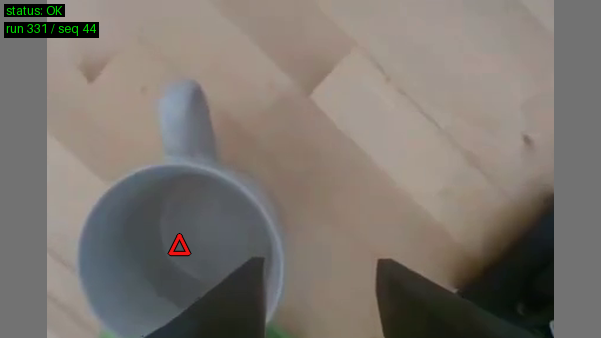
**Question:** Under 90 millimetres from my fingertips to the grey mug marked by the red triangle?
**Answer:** no

